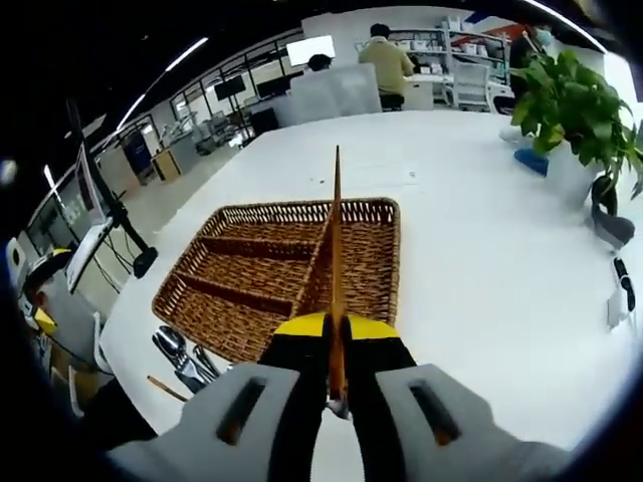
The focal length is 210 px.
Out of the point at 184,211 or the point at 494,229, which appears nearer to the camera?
the point at 494,229

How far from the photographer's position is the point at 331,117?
100.3 cm

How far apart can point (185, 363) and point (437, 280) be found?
0.368m

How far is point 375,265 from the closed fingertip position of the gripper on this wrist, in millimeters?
155

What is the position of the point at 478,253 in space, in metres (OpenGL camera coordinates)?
(0.211, -0.042, -0.254)

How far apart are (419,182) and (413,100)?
8.162 feet

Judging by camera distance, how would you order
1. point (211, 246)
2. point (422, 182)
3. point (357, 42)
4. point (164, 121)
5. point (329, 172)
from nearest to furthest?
point (211, 246), point (422, 182), point (329, 172), point (357, 42), point (164, 121)

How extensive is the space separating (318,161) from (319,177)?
10.1 centimetres

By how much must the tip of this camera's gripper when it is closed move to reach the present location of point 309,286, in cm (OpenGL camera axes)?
(-3.7, -1.5, -10.6)

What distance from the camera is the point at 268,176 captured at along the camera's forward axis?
593 mm

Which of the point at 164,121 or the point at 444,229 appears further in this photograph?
the point at 164,121

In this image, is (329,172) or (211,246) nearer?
(211,246)

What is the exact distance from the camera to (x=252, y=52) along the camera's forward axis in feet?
11.804

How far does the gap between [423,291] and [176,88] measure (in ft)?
21.261

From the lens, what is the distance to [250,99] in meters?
4.053

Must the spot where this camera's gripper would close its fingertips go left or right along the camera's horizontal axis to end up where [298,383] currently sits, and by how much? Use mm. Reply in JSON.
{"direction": "left", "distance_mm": 23}

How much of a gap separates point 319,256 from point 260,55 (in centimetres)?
558.4

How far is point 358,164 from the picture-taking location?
54.0 cm

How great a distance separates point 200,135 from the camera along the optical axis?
428.1cm

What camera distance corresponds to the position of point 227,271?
1.058ft

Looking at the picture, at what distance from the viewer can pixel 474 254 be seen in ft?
0.837

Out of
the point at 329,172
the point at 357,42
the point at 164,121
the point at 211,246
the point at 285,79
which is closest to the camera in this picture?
the point at 211,246

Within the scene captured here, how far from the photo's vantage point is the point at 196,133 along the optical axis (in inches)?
164.73

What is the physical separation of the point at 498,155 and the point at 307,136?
0.700 meters

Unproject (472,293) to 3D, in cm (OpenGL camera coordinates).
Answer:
(17.4, -8.6, -21.3)

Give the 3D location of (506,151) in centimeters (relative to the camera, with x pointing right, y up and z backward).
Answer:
(55.0, 23.2, -47.4)

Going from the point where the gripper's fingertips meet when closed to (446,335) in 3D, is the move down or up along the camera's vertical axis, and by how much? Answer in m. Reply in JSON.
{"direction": "down", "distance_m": 0.067}
